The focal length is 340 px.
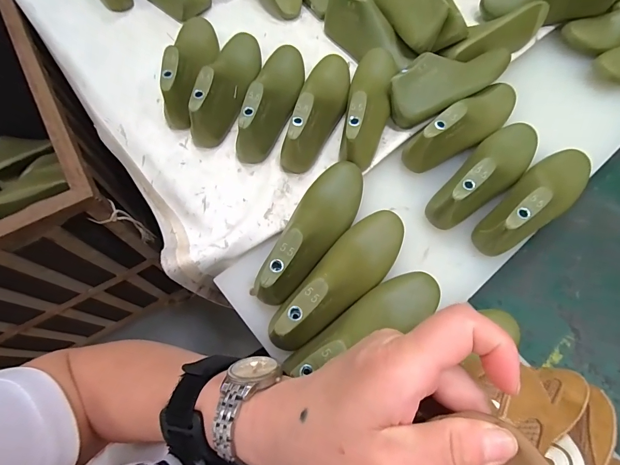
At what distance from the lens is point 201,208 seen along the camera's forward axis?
1.616 feet

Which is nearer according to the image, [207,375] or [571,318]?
[207,375]

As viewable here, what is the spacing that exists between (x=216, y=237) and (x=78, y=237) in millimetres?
279

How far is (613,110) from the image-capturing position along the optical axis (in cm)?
58.4

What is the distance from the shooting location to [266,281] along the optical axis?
37.7 centimetres

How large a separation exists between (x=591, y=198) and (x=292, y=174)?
1.652ft

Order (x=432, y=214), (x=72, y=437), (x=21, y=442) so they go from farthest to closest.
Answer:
1. (x=432, y=214)
2. (x=72, y=437)
3. (x=21, y=442)

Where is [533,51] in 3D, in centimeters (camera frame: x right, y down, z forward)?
(42.1, -34.0, 63.1)

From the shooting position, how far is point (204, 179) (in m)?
0.514

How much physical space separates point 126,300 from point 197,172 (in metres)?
0.529

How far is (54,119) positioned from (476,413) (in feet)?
2.297

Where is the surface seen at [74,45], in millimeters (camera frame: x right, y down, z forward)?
(-424, -336, 604)

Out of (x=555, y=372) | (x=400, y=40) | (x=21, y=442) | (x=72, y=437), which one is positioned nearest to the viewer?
(x=21, y=442)

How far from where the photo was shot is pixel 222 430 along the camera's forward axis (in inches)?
6.56

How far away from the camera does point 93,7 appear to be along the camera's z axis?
64.0 cm

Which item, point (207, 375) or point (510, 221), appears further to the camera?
point (510, 221)

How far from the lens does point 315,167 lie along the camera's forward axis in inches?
20.78

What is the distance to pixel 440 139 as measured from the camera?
0.476m

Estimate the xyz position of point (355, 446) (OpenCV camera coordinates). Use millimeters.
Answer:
(18, 83, 131)

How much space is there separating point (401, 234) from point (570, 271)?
291mm

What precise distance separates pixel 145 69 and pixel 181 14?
0.441 feet

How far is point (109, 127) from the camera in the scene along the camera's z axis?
0.552m

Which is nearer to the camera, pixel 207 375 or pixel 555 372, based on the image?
pixel 207 375
